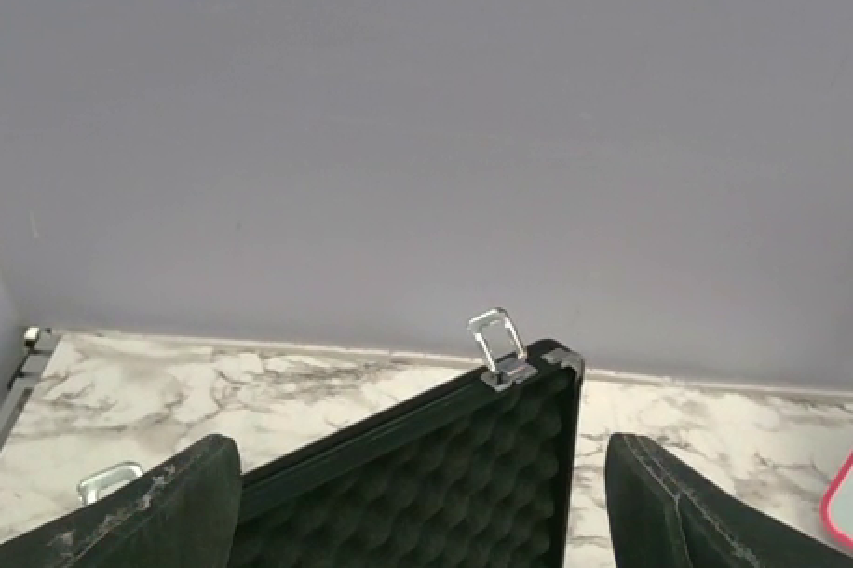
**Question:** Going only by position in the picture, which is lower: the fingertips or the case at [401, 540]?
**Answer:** the case at [401, 540]

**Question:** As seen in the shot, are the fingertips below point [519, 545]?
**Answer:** no

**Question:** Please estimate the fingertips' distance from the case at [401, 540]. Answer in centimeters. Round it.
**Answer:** ~30 cm

